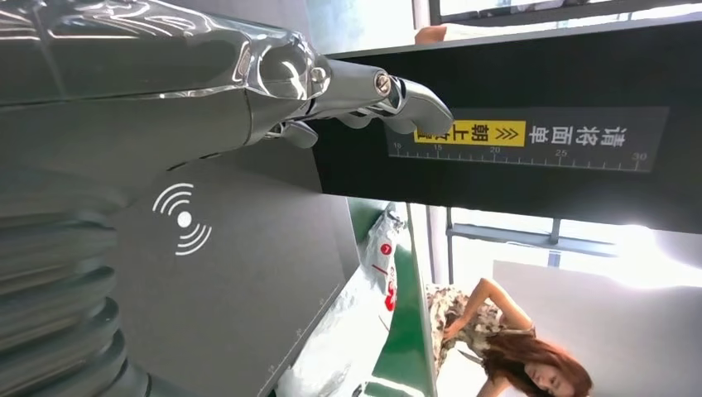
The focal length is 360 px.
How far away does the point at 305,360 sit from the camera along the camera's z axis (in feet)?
1.181
